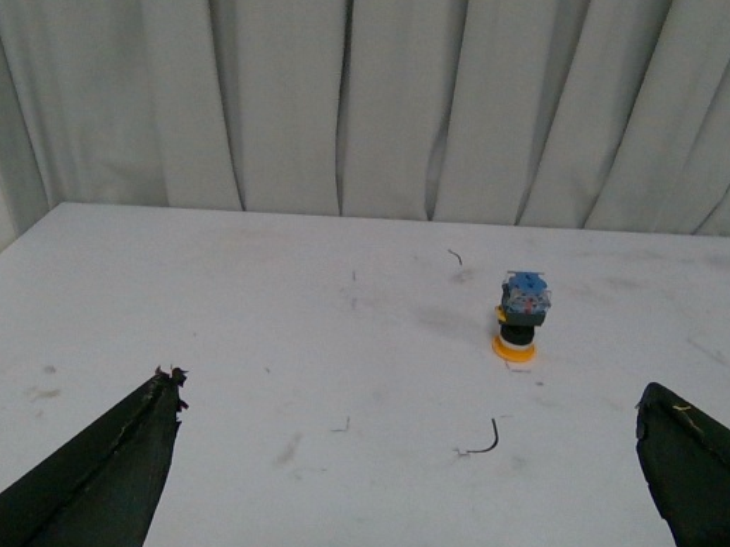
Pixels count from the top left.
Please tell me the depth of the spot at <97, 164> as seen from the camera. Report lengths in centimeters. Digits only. 68.2
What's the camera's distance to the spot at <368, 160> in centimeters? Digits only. 66.5
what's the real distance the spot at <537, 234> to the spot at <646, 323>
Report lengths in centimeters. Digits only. 18.6
